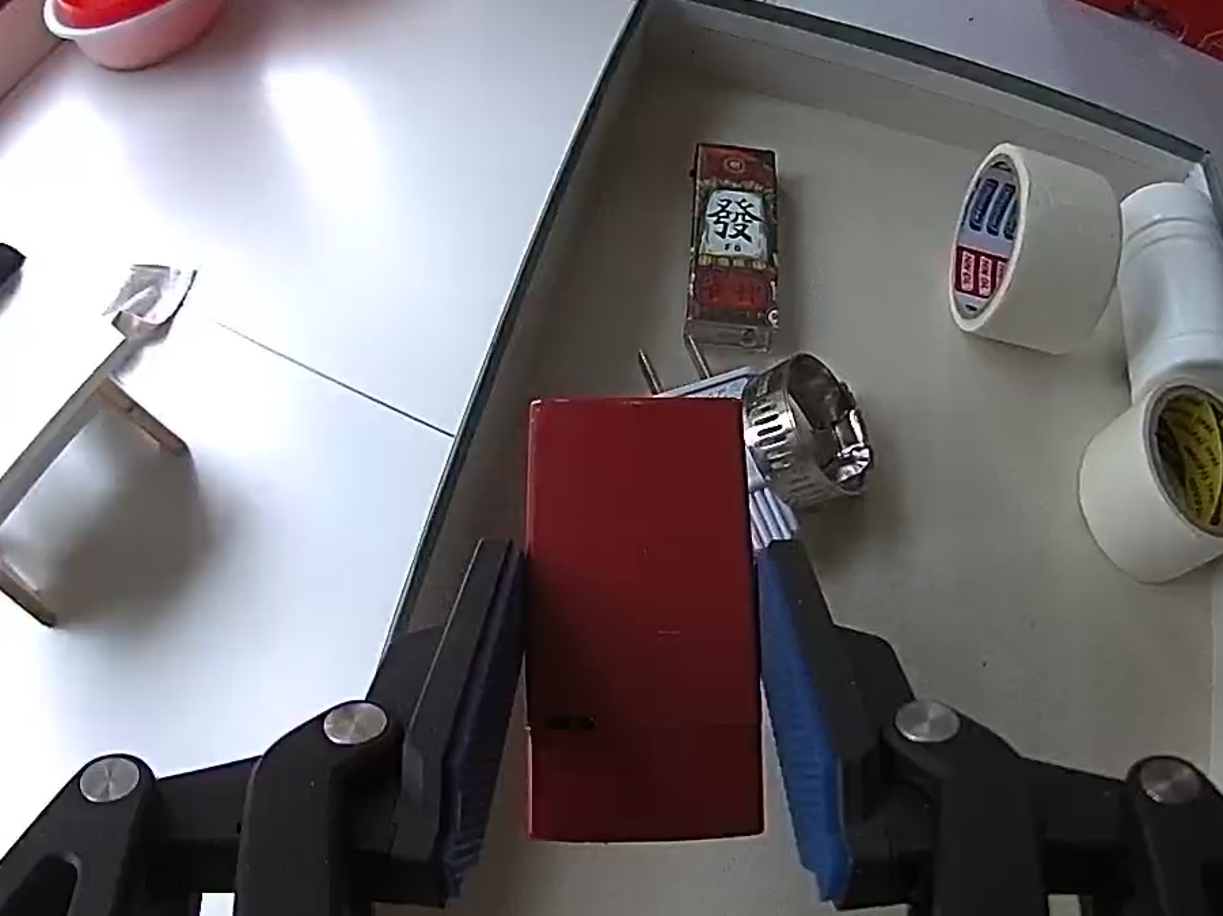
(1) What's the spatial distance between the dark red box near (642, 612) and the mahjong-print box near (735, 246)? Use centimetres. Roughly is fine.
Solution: It comes to 13 centimetres.
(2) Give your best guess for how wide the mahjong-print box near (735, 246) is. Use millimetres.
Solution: That'd be about 24 millimetres.
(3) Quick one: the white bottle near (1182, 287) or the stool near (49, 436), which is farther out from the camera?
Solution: That's the stool.
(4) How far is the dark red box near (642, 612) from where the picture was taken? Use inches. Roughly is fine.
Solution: 5 inches from the camera.
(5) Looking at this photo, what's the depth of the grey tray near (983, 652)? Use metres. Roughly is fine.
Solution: Estimated at 0.18 metres.
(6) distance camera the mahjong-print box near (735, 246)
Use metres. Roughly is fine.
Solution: Somewhere near 0.22 metres.
